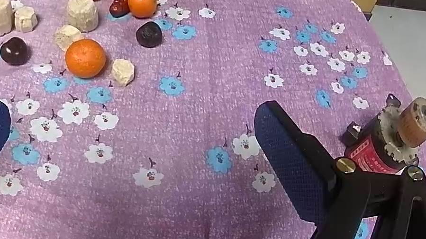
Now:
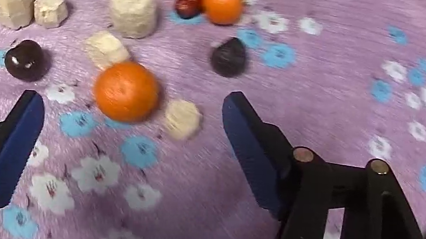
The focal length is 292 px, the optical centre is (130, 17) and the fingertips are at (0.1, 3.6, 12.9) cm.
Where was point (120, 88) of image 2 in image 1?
[82, 51]
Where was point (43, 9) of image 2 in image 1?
[21, 18]
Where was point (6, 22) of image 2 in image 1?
out of view
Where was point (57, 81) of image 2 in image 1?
[37, 62]
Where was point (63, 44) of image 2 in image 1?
[37, 41]
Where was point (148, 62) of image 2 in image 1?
[96, 44]
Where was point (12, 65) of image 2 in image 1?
[6, 53]
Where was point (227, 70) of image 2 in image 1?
[149, 42]
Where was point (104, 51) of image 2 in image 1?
[69, 35]
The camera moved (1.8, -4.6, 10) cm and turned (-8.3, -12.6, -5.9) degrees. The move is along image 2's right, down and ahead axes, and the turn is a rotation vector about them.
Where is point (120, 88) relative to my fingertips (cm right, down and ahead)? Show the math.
In image 1: (82, 51)
Lens distortion: small
With the camera's turn undone = (82, 51) rotated by (8.3, 12.6, 5.9) degrees = (146, 7)
Disparity in y = 7 - 88 = -81 px
Pixels from centre = 7 - 17 = -10 px
Depth = (focal length * move down - pixels from centre * move ahead) / disparity = (292 * (-4.6) - (-10) * 10) / (-81) = (-1343.2 - (-100)) / (-81) = -1243.2 / (-81) = 15.3 cm
Right of the camera = (x - centre x) * depth / focal length = (120 - 130) * 15.3 / 292 = -0.5 cm
Down from the camera = (y - centre y) * depth / focal length = (88 - 17) * 15.3 / 292 = 3.7 cm
Offset = (right, down, depth) - fingertips = (-0.5, 3.7, 15.3) - (0.1, 3.6, 12.9) = (-0.6, 0.1, 2.4) cm
Between the fingers? no
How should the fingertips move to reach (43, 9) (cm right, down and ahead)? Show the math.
In image 1: (21, 18)
Lens distortion: too large to triangulate
Estimated depth: about 20.8 cm
Right of the camera = (x - centre x) * depth / focal length = (43 - 130) * 20.8 / 292 = -6.2 cm
Down from the camera = (y - centre y) * depth / focal length = (9 - 17) * 20.8 / 292 = -0.6 cm
Offset = (right, down, depth) - fingertips = (-6.2, -0.6, 20.8) - (0.1, 3.6, 12.9) = (-6.3, -4.2, 7.9) cm
Between the fingers? no
